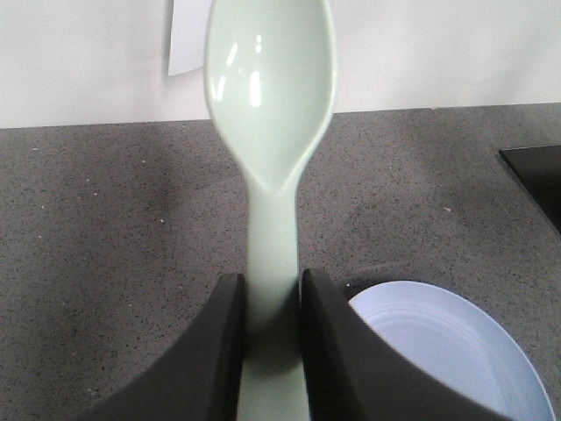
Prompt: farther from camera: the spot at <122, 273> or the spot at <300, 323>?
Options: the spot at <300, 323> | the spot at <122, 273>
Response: the spot at <122, 273>

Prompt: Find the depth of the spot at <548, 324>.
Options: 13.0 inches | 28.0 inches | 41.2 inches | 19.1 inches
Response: 19.1 inches

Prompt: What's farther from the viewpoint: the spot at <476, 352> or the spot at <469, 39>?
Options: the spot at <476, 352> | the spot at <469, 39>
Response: the spot at <469, 39>

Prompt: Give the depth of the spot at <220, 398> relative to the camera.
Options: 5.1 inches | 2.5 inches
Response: 2.5 inches

